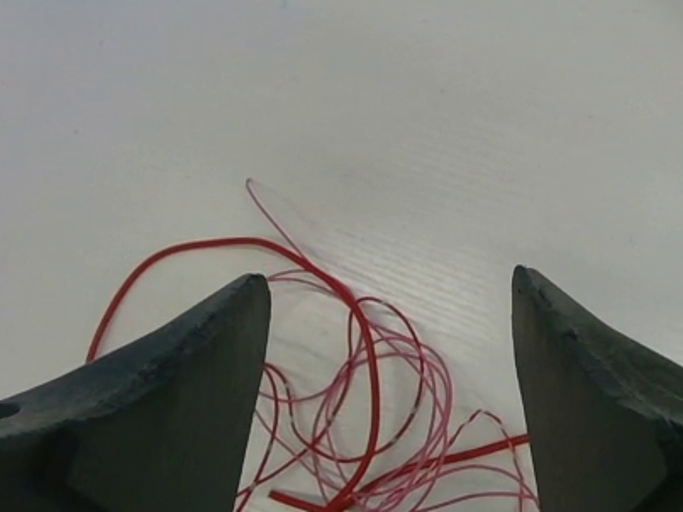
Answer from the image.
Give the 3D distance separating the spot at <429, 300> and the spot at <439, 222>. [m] 0.034 m
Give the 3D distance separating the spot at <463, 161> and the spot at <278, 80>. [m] 0.102 m
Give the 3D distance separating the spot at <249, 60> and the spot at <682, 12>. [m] 0.205 m
